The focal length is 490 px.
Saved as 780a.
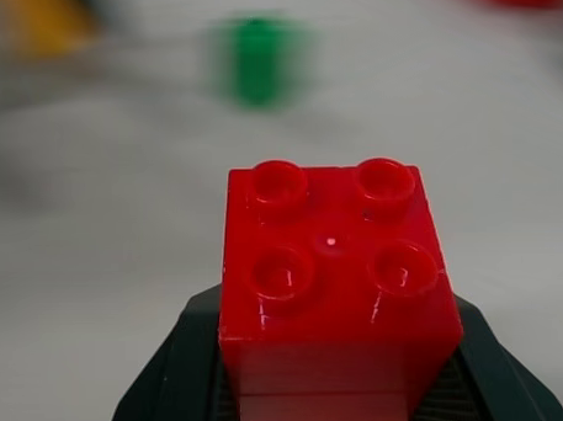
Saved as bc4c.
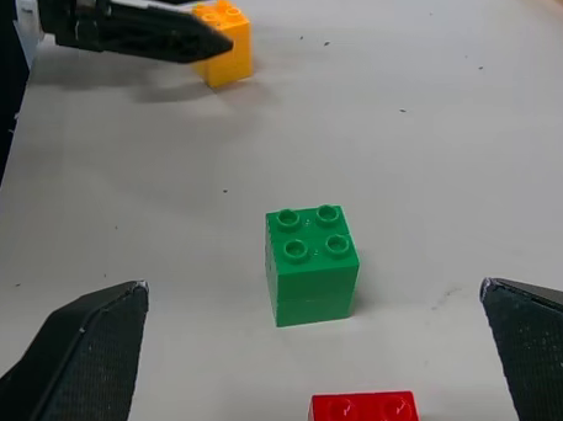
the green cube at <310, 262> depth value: 17.5cm
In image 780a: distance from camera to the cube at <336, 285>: 6.7cm
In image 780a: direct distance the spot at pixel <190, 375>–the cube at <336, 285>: 2.3cm
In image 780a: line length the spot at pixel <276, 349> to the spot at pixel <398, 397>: 2.5cm
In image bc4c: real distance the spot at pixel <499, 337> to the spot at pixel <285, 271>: 8.7cm
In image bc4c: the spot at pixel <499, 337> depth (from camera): 9.6cm
